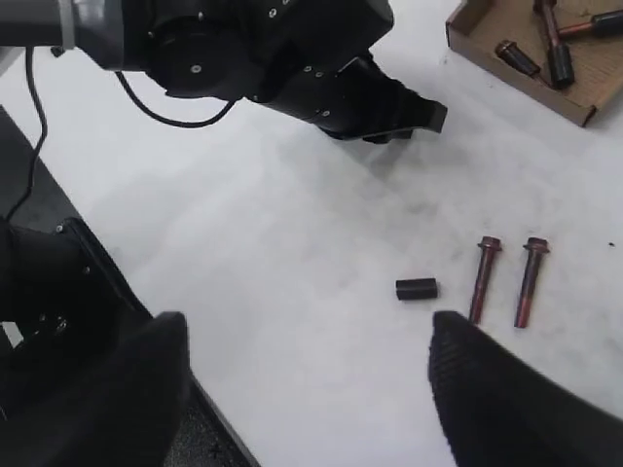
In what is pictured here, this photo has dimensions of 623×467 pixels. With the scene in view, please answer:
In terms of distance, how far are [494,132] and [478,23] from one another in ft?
0.376

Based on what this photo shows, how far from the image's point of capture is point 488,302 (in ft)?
1.338

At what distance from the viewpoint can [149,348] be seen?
95 mm

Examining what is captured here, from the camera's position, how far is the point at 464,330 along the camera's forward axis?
105mm

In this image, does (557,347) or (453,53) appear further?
(453,53)

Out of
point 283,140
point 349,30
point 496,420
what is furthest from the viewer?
point 283,140

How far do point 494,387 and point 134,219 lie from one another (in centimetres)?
52.2

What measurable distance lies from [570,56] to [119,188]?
489mm

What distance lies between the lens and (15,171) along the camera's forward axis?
2.071 ft

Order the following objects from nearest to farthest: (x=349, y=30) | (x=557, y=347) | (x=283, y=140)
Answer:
(x=349, y=30) < (x=557, y=347) < (x=283, y=140)

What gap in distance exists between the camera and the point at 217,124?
0.545 metres

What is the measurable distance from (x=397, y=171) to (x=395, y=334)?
0.152m

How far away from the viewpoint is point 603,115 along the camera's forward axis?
416 millimetres

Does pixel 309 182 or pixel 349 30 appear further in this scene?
pixel 309 182

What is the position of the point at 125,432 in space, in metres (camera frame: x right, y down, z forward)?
(-0.031, 0.036, 0.079)

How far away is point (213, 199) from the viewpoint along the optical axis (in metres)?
0.522

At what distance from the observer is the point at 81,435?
0.067 meters

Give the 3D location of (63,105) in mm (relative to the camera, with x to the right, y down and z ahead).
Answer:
(-326, -141, 633)

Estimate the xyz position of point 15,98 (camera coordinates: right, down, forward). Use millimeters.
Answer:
(-411, -158, 668)

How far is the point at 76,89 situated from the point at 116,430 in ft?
2.140

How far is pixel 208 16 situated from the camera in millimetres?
254

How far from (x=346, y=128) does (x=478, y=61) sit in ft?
0.541

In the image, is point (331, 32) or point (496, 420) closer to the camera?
point (496, 420)
